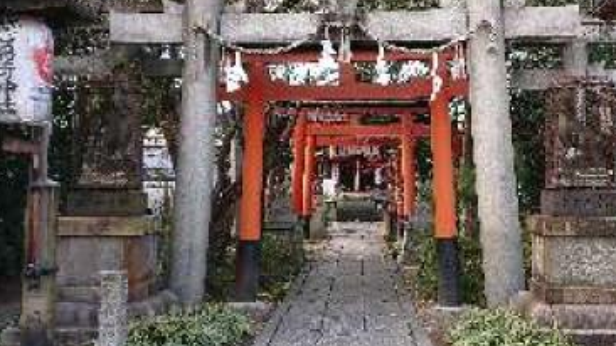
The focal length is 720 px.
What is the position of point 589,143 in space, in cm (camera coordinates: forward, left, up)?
(851, -342, 36)

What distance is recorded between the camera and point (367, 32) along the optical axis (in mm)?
9690

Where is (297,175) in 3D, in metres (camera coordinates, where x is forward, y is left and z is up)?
(21.73, 0.32, -0.07)

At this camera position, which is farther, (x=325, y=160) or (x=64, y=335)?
(x=325, y=160)

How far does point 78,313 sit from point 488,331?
4.68m

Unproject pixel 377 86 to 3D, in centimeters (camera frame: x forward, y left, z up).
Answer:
(1252, -124, 153)

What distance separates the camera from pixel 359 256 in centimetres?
1873

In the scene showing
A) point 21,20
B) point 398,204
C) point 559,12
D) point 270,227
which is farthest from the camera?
point 398,204

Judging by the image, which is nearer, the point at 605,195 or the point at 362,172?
the point at 605,195

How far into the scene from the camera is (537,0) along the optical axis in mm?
14216

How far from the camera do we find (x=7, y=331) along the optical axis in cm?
808

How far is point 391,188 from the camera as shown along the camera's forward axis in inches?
1052

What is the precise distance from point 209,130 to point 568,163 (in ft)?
15.6

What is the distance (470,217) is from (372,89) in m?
3.71

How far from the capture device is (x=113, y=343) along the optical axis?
635cm

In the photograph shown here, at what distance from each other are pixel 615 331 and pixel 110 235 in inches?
235

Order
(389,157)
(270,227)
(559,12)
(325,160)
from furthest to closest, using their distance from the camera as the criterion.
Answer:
(325,160) > (389,157) > (270,227) > (559,12)

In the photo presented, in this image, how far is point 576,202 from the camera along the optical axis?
8.42 meters

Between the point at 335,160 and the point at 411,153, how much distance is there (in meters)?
19.1

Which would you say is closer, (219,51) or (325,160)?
(219,51)

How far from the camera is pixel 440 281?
11781mm

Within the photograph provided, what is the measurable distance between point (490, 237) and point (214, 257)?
5953 millimetres

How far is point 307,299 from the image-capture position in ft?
39.3
